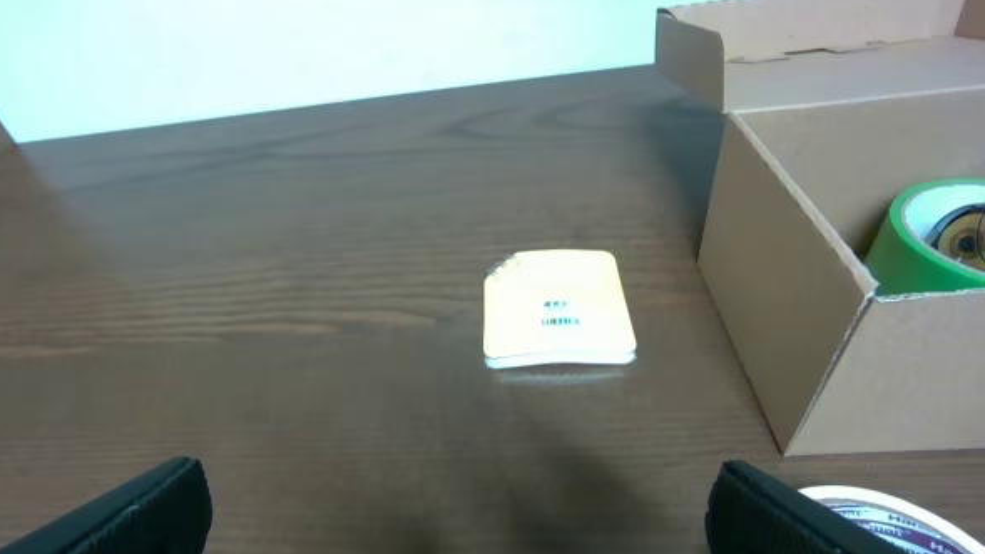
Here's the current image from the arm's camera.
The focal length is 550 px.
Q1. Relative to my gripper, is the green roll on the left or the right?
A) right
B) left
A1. A)

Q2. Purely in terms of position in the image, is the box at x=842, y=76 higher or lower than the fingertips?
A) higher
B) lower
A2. A)

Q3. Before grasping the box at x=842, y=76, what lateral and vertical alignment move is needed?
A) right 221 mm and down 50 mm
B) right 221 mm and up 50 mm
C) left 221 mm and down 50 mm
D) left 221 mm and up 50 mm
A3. B)

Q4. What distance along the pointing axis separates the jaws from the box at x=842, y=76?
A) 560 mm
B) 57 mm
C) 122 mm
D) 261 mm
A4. D)

